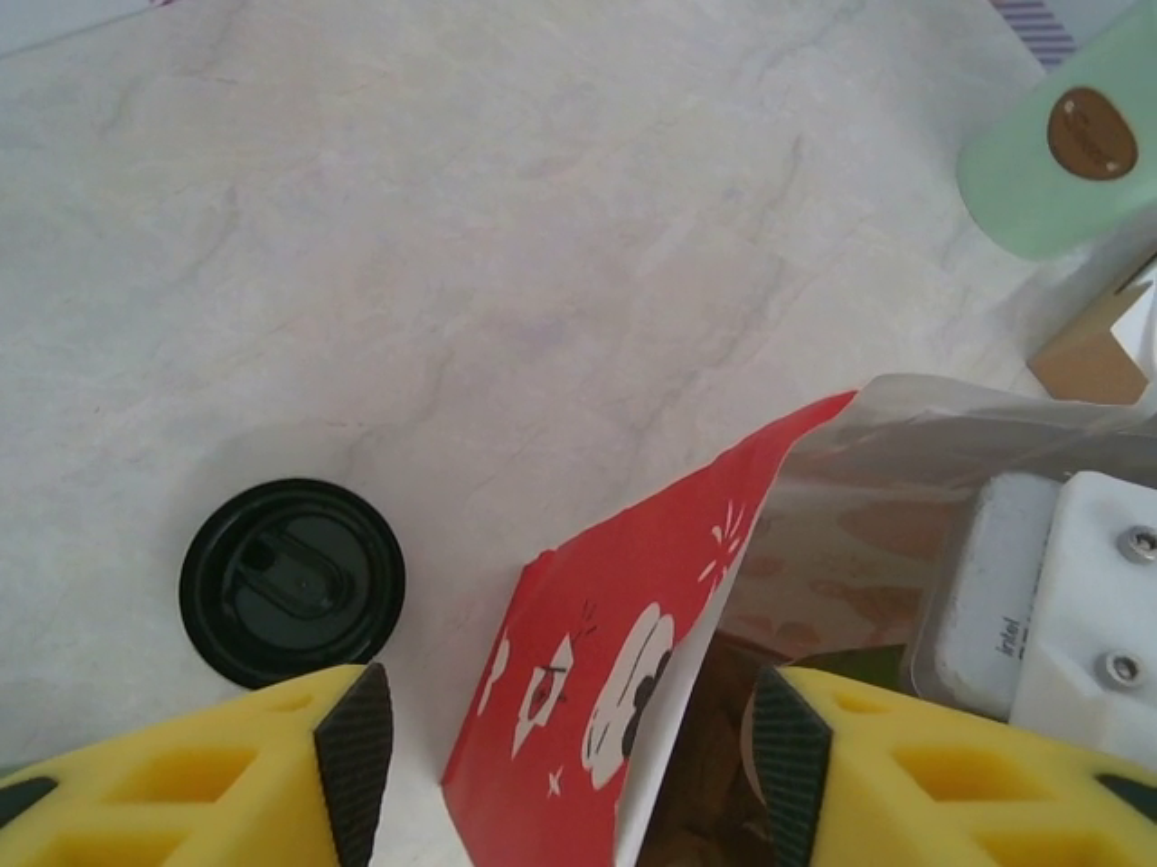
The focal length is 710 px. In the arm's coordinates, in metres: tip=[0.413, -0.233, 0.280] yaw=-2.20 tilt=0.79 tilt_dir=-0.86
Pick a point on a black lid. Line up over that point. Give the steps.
Black lid: pixel (295, 569)
Where the gripper would land: (443, 676)
Error right in the image ~ -0.067 m
Error up in the image ~ 0.045 m
Image right, in the arm's axes = (cos(yaw), sin(yaw)) = (cos(-2.20), sin(-2.20)) = (-0.589, -0.808)
Image up, in the arm's axes = (-sin(yaw), cos(yaw)) = (0.808, -0.589)
Move = error right * image right + error up * image up = -0.067 * (-0.589, -0.808) + 0.045 * (0.808, -0.589) = (0.076, 0.028) m
New position = tip + move = (0.413, -0.233) + (0.076, 0.028) = (0.489, -0.205) m
Distance to move = sqrt(0.076**2 + 0.028**2) = 0.081 m
Lined up to begin with (within 0.02 m)? 0.081 >= 0.02, so no
